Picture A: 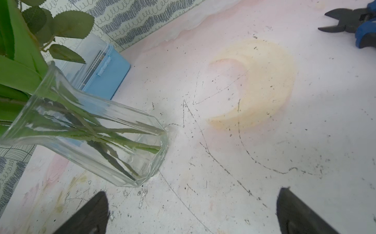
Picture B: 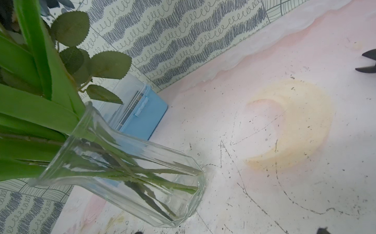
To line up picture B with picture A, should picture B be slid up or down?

up

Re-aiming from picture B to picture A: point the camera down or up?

down

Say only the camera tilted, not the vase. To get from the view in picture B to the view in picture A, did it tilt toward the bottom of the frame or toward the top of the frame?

toward the bottom of the frame

